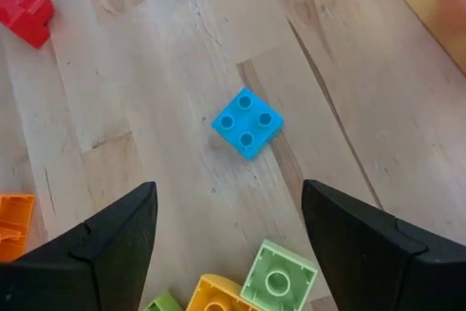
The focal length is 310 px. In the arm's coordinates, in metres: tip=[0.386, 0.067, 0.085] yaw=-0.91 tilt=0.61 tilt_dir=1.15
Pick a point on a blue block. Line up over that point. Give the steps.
Blue block: at (247, 122)
Spot straight below the gripper: (268, 198)
Error right in the image ≈ -0.008 m
Error up in the image ≈ 0.045 m
Image right, in the arm's axes = (cos(yaw), sin(yaw)) = (cos(-0.91), sin(-0.91)) = (0.614, -0.790)
Image up, in the arm's axes = (-sin(yaw), cos(yaw)) = (0.790, 0.614)
Move = error right × image right + error up × image up = -0.008 × (0.614, -0.790) + 0.045 × (0.790, 0.614) = (0.031, 0.034) m
New position = tip + move = (0.386, 0.067) + (0.031, 0.034) = (0.417, 0.101) m
Distance to move = √(0.031² + 0.034²) = 0.046 m
Lined up to begin with (within 0.02 m)? 0.046 ≥ 0.02, so no
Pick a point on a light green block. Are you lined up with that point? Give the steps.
Light green block: at (278, 280)
Spot straight below the gripper: (268, 198)
Error right in the image ≈ 0.006 m
Error up in the image ≈ -0.044 m
Image right, in the arm's axes = (cos(yaw), sin(yaw)) = (cos(-0.91), sin(-0.91)) = (0.614, -0.790)
Image up, in the arm's axes = (-sin(yaw), cos(yaw)) = (0.790, 0.614)
Move = error right × image right + error up × image up = 0.006 × (0.614, -0.790) + (-0.044) × (0.790, 0.614) = (-0.031, -0.032) m
New position = tip + move = (0.386, 0.067) + (-0.031, -0.032) = (0.355, 0.035) m
Distance to move = √((-0.031)² + (-0.032)²) = 0.045 m
Lined up (within 0.02 m)? 0.045 ≥ 0.02, so no
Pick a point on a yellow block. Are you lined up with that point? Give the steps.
Yellow block: at (213, 303)
Spot straight below the gripper: (268, 198)
Error right in the image ≈ -0.030 m
Error up in the image ≈ -0.058 m
Image right, in the arm's axes = (cos(yaw), sin(yaw)) = (cos(-0.91), sin(-0.91)) = (0.614, -0.790)
Image up, in the arm's axes = (-sin(yaw), cos(yaw)) = (0.790, 0.614)
Move = error right × image right + error up × image up = -0.030 × (0.614, -0.790) + (-0.058) × (0.790, 0.614) = (-0.064, -0.012) m
New position = tip + move = (0.386, 0.067) + (-0.064, -0.012) = (0.322, 0.055) m
Distance to move = √((-0.064)² + (-0.012)²) = 0.065 m
Lined up (within 0.02 m)? 0.065 ≥ 0.02, so no
